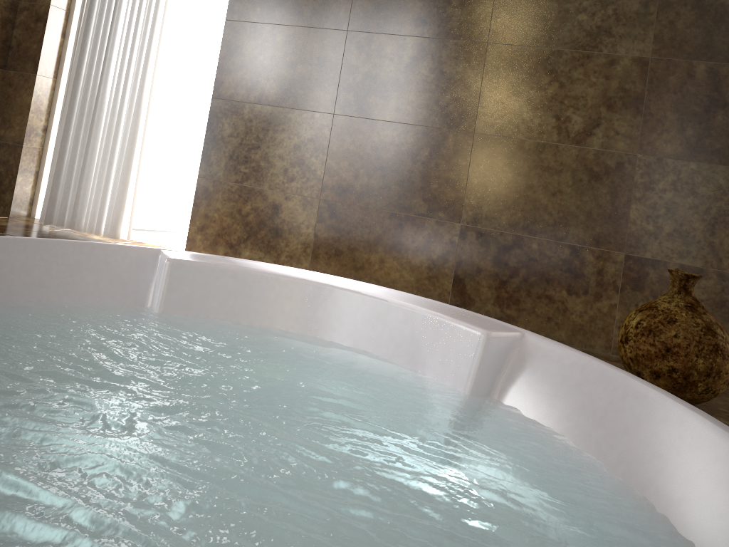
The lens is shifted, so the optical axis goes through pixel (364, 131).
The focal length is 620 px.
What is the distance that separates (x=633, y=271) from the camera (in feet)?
7.13

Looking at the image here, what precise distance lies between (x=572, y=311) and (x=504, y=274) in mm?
268

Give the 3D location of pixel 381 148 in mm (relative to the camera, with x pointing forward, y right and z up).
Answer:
(2492, 68, -67)

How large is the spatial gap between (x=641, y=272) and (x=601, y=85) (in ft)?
2.24

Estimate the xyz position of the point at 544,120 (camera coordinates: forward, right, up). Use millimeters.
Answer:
(2317, 677, 45)

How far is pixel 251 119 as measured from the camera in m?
2.68

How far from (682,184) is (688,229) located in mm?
156

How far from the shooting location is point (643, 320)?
1.31 metres

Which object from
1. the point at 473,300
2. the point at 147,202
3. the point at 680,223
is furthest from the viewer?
the point at 147,202

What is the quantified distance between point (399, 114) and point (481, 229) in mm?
556

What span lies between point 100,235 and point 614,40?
91.8 inches

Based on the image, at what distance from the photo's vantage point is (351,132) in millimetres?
2536

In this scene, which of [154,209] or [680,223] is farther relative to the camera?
[154,209]

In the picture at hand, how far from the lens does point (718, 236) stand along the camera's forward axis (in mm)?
2108

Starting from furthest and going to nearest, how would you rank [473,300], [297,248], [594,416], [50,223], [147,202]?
1. [147,202]
2. [50,223]
3. [297,248]
4. [473,300]
5. [594,416]

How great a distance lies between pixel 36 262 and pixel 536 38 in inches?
71.7

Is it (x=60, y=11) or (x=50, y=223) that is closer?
(x=50, y=223)

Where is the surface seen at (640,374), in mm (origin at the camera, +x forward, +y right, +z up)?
(1286, 576, -506)

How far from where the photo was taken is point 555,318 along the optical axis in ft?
7.32

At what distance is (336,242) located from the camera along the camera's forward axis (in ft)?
8.22

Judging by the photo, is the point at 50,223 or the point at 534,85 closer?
the point at 534,85

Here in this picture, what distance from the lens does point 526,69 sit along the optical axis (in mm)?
2357

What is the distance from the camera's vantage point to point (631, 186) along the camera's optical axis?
221cm
